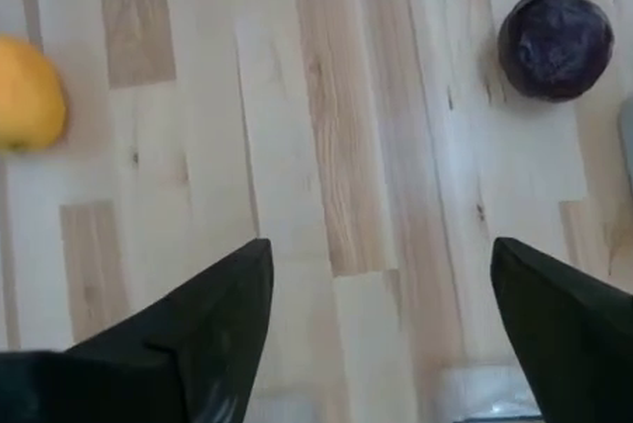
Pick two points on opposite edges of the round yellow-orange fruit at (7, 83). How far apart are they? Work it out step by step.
Real span: about 6.9 cm
Edges: (7, 35), (7, 149)
Span in pixels = 149 - 35 = 114 px
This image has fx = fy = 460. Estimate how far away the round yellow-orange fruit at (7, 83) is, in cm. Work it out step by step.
Distance = focal length * real span / span in pixels = 460 * 6.9 / 114 = 27.8 cm
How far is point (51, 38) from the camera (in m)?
0.313
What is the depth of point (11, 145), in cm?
27.3
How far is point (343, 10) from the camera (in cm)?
31.1
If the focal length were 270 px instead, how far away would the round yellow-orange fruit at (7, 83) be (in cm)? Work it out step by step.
Distance = focal length * real span / span in pixels = 270 * 6.9 / 114 = 16.3 cm
